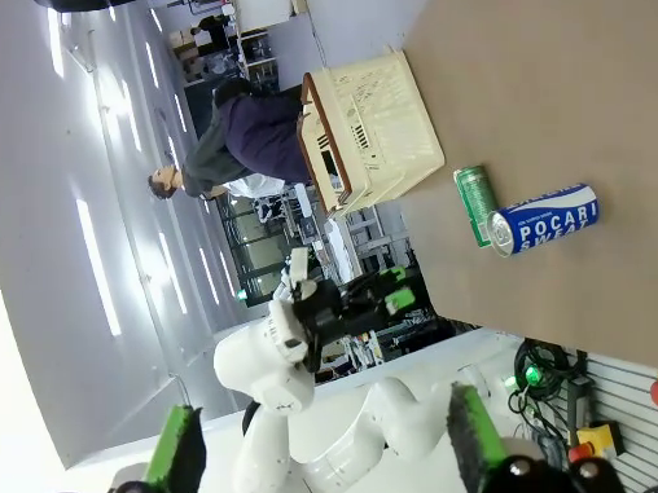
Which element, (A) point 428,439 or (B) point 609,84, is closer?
(B) point 609,84

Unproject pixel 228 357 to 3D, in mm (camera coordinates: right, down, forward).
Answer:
(-163, 178, 725)

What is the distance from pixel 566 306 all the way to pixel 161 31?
720.6 centimetres

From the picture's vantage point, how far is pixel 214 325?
18.941ft

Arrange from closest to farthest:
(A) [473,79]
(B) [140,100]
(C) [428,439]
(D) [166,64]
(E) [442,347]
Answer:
(A) [473,79], (C) [428,439], (E) [442,347], (B) [140,100], (D) [166,64]

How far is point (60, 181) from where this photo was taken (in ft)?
9.362

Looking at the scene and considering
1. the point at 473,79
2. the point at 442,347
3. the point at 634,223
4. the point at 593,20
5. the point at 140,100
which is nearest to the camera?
the point at 593,20

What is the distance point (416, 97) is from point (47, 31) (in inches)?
140.50

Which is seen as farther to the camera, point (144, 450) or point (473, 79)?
point (144, 450)

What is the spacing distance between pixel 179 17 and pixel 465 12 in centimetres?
688.8

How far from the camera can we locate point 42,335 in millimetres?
2123

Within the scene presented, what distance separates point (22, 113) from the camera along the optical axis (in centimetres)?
245.0

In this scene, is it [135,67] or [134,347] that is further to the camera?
[135,67]

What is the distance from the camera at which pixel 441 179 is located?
36.75 inches

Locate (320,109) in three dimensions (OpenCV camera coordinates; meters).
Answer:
(-0.016, -0.259, 0.852)

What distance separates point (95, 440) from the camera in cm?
225.0

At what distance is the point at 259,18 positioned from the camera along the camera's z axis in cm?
633.7

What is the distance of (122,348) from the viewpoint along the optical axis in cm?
309.3

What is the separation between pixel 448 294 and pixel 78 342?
2.326 meters

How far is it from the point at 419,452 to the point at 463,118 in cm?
68.8

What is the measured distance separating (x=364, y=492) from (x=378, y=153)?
1.646 meters

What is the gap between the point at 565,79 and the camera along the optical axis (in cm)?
46.9

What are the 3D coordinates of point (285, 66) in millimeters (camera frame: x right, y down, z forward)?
(-633, -2638, 6458)
